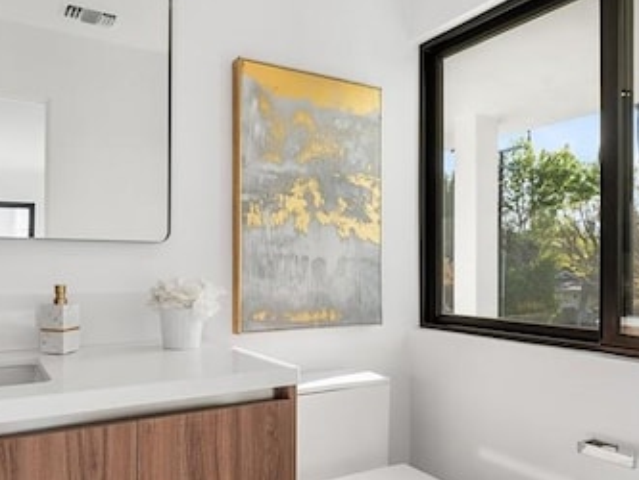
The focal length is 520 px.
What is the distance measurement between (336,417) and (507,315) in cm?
73

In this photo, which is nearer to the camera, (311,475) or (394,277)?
(311,475)

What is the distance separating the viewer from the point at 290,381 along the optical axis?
4.07 feet

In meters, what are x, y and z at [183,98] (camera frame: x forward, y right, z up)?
(1.67, -0.45, 0.45)

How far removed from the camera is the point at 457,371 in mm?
1951

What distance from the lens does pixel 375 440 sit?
1797 mm

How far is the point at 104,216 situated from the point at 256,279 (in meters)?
0.54

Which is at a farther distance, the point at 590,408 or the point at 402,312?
the point at 402,312

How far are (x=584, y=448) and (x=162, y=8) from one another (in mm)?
1788

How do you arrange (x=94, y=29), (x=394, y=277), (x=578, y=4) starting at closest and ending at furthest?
(x=94, y=29), (x=578, y=4), (x=394, y=277)

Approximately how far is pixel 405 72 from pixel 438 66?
0.46 feet

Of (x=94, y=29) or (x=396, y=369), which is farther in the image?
(x=396, y=369)

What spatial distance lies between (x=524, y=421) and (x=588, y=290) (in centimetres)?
46

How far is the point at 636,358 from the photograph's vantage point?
1.52m

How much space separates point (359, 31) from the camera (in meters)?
2.10

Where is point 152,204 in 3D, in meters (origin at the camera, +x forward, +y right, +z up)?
(1.58, -0.53, 0.11)

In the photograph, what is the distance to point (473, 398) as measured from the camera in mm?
1888

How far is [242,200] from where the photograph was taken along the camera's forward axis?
5.70 feet

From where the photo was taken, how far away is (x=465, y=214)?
2144 mm

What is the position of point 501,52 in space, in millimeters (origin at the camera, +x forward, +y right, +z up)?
(2052, 657, 684)

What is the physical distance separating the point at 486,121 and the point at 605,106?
1.57 feet

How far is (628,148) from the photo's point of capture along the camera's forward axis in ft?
5.32

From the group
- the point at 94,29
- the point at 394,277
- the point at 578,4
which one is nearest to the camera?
the point at 94,29
